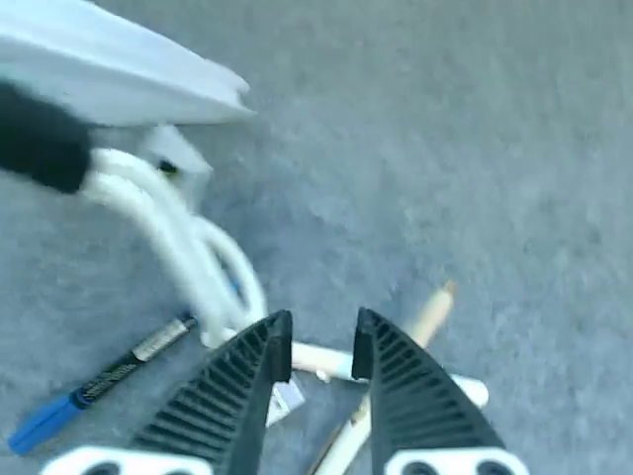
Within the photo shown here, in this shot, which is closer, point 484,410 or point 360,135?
point 484,410

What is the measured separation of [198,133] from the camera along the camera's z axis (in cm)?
26.3

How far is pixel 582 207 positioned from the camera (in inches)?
8.96

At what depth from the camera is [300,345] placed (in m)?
0.222

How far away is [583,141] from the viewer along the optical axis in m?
0.235

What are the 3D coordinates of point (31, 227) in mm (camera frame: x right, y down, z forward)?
(-174, -6, 262)

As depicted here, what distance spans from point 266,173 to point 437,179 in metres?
0.095

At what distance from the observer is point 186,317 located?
0.236 meters

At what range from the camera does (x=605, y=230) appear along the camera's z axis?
0.224 m

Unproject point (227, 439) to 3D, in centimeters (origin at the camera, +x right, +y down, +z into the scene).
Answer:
(-1.8, 3.7, 8.1)

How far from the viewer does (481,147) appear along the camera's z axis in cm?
24.1

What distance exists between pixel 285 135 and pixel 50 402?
191mm

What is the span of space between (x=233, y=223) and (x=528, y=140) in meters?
0.165

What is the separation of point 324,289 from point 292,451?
8.0 cm

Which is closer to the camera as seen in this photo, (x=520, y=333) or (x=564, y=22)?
(x=520, y=333)

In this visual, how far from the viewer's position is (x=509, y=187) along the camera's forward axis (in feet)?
0.768

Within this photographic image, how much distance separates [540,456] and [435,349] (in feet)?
0.216

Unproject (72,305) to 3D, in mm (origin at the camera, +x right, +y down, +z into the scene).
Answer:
(-142, 37, 248)

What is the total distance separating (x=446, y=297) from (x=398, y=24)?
16.5cm

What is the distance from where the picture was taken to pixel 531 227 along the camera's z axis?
8.99 inches
